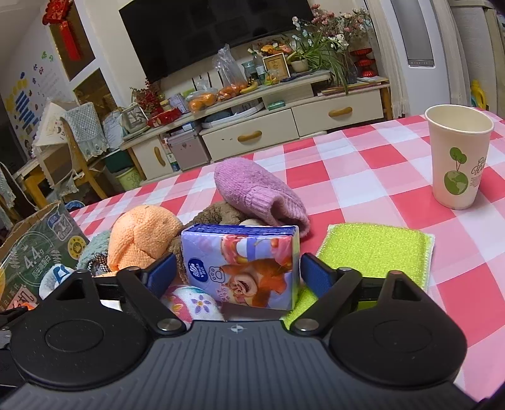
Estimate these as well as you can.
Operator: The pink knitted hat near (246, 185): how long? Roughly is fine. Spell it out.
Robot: nine centimetres
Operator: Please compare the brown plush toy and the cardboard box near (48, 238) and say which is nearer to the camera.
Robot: the brown plush toy
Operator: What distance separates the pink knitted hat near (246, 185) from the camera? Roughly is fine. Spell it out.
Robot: eighteen centimetres
